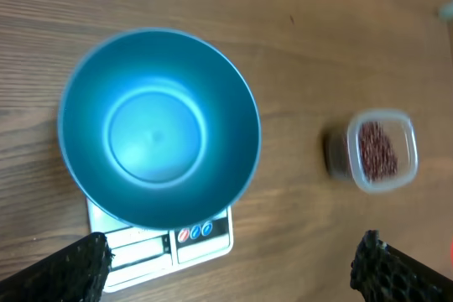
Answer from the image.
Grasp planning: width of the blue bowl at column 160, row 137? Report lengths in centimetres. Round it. Around 16 centimetres
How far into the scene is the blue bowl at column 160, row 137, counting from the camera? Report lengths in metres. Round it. Around 0.28 metres
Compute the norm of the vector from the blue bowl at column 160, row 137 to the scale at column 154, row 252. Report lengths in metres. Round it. Around 0.12 metres
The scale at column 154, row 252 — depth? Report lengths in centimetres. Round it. Around 29 centimetres
